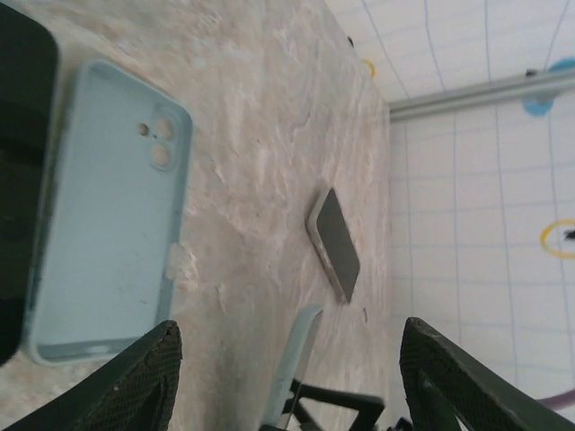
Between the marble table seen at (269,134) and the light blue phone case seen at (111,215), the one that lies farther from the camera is the marble table.
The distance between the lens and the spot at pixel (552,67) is 24.6 inches.
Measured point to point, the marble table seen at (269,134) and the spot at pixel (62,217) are 8.0 inches apart.
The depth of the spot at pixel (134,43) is 8.1 inches.
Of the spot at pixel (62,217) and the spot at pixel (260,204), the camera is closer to the spot at pixel (62,217).
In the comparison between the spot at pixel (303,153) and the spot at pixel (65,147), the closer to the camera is the spot at pixel (65,147).
